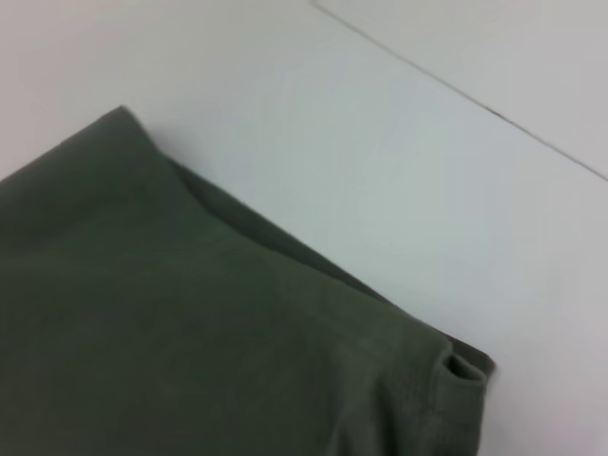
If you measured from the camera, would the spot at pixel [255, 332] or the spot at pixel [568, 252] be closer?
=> the spot at pixel [255, 332]
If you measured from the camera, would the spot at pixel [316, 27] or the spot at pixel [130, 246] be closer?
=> the spot at pixel [130, 246]
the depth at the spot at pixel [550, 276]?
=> 32.0 centimetres
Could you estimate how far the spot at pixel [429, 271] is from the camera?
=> 31.6 centimetres
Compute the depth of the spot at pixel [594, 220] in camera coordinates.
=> 34.2 centimetres
